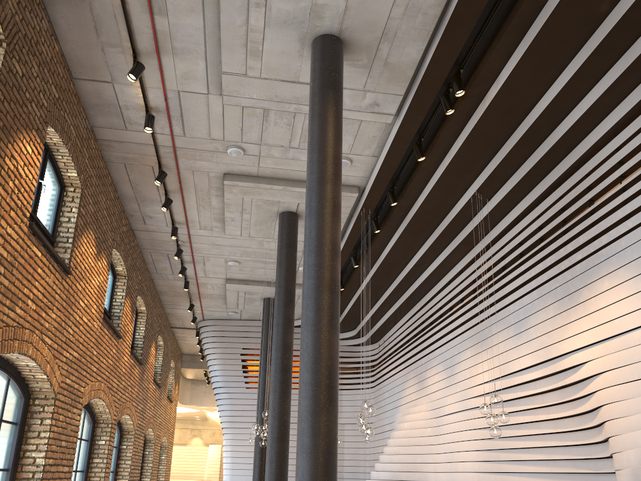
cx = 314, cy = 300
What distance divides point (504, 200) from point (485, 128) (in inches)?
59.6

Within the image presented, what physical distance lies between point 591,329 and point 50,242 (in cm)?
709

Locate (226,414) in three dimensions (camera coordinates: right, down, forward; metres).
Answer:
(-2.82, 3.66, 17.72)

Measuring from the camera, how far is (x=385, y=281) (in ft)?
43.2

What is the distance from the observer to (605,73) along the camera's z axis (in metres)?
6.06

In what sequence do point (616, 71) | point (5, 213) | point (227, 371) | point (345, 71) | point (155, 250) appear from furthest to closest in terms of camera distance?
1. point (227, 371)
2. point (155, 250)
3. point (345, 71)
4. point (616, 71)
5. point (5, 213)

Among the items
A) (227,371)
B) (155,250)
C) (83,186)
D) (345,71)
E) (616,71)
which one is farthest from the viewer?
(227,371)

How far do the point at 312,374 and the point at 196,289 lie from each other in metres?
10.8

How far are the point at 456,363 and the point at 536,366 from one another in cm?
280

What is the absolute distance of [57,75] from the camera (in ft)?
22.0

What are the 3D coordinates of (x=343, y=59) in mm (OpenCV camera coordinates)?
(355, -2852, 6549)

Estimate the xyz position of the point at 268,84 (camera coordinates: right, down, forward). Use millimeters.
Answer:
(-582, -2738, 7000)

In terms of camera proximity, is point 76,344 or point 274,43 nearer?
point 274,43

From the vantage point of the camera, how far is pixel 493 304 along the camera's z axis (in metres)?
9.32

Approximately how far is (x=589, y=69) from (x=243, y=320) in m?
13.7

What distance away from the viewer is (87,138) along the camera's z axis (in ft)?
26.5

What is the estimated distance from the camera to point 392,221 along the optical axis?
10.5 meters

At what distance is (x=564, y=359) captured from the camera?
23.4ft

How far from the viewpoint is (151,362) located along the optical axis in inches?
616

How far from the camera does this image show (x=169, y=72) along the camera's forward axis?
7.05 m

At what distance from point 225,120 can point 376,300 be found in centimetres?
774

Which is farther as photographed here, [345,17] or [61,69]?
[61,69]

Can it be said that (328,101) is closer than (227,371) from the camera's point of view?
Yes
